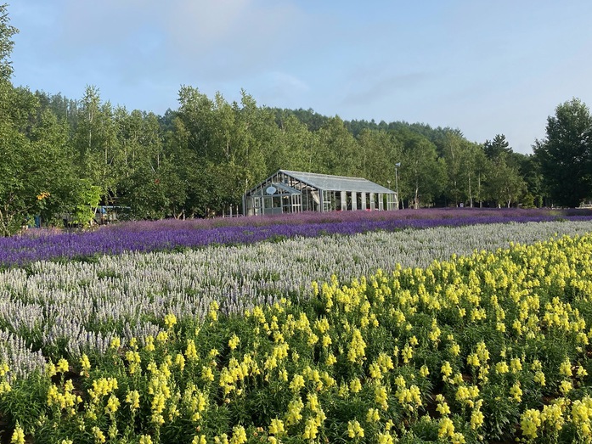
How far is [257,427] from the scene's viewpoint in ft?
10.1

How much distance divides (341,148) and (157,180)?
34.0 meters

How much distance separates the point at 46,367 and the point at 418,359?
9.68 feet

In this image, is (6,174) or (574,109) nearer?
(6,174)

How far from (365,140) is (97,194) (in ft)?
156

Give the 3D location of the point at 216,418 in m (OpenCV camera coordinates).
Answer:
(-0.49, 1.22, 2.90)

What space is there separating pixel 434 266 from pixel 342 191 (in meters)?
32.8

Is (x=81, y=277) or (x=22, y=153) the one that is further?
(x=22, y=153)

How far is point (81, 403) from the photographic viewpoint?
3352 millimetres

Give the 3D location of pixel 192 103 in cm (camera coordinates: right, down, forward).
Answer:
(-1053, -1212, 4767)

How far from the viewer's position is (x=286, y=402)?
3.20 m

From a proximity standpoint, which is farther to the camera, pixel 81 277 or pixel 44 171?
pixel 44 171

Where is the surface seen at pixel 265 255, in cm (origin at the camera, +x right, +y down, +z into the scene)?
(-60, 67, 922)

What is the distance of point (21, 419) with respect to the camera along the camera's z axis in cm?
295

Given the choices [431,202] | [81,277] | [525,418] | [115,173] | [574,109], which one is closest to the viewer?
[525,418]

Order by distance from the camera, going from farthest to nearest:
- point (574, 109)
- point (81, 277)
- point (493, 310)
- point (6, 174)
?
1. point (574, 109)
2. point (6, 174)
3. point (81, 277)
4. point (493, 310)

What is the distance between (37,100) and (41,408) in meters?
37.1

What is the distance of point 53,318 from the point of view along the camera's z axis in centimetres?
471

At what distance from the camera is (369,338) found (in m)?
4.38

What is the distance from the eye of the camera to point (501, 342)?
4.35 meters

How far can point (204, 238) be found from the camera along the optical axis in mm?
11983

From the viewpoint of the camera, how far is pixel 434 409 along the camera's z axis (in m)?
3.63

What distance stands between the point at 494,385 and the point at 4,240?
10.6 meters
